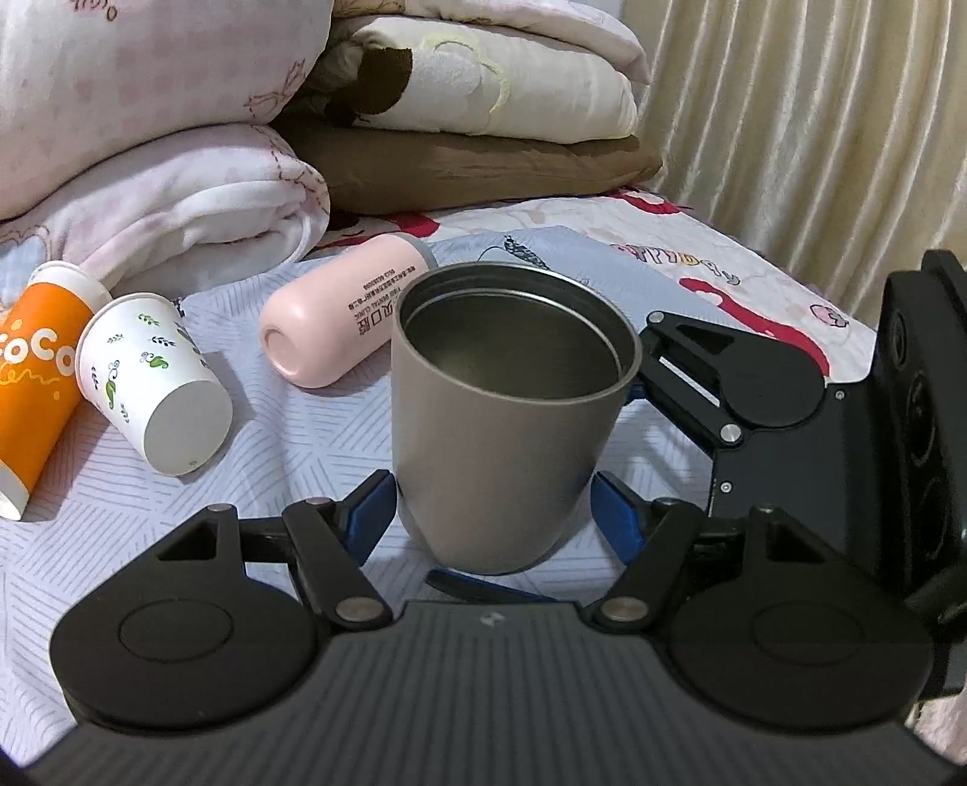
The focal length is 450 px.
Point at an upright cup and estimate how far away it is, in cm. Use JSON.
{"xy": [501, 423], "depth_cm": 10.8}
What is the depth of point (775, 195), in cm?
83.6
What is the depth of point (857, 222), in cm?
66.6
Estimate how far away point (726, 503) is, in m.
0.12
